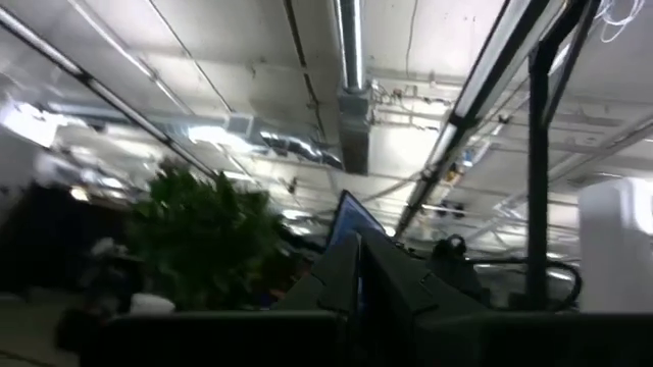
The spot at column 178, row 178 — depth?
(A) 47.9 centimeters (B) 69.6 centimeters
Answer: (A) 47.9 centimeters
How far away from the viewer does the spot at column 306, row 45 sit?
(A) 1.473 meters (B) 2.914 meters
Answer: (B) 2.914 meters
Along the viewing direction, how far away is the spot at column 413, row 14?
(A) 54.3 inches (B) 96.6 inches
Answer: (B) 96.6 inches
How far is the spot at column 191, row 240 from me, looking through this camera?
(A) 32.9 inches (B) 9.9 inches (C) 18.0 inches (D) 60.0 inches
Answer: (C) 18.0 inches
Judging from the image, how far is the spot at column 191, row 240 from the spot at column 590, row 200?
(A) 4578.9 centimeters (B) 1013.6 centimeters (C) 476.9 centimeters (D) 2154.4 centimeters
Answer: (C) 476.9 centimeters
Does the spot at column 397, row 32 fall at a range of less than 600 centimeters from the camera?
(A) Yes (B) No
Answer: (A) Yes
